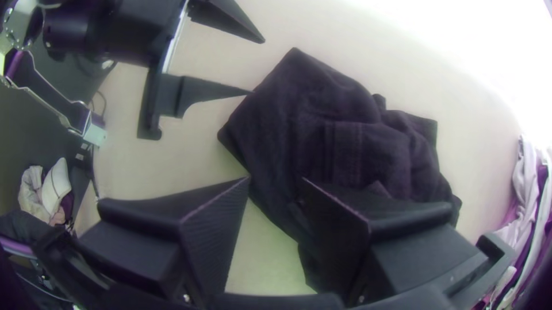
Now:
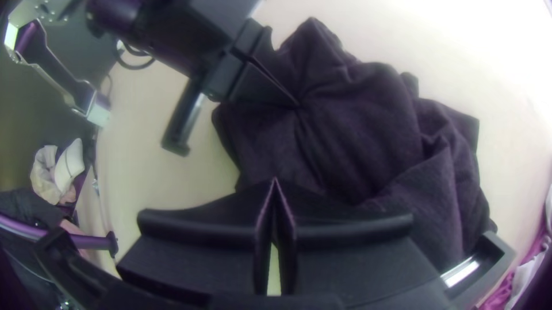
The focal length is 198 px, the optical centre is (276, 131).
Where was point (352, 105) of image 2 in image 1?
[331, 119]
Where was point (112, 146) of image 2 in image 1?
[113, 163]
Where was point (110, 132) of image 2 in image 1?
[109, 150]
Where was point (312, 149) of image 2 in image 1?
[305, 153]
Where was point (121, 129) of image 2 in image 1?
[121, 147]
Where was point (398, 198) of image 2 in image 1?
[369, 181]
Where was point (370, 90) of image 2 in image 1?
[344, 107]
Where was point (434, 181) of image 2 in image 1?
[394, 168]
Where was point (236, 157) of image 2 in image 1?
[246, 164]
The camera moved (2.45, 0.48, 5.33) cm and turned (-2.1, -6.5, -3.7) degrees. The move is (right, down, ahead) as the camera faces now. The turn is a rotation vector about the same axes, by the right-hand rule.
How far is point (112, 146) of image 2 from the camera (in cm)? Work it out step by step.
Match in image 1: (113, 163)
Lens distortion: too large to triangulate
Estimated depth ≈ 32.7 cm
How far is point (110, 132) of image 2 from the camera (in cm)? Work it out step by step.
Match in image 1: (109, 150)
Lens distortion: too large to triangulate
Estimated depth ≈ 34.8 cm
